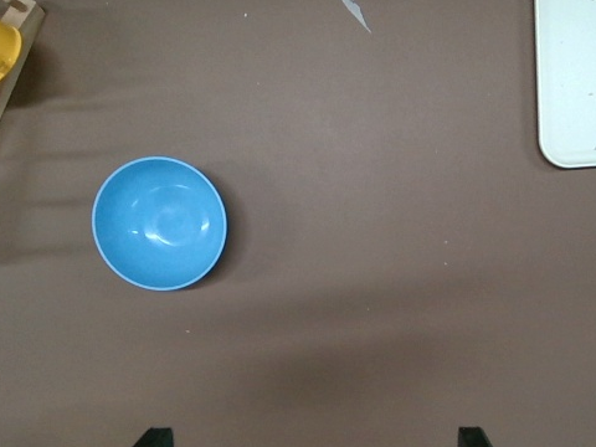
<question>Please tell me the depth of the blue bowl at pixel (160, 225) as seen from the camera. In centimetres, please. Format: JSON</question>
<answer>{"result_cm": 52.0}</answer>
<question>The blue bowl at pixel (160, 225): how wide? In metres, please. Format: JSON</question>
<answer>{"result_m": 0.131}</answer>
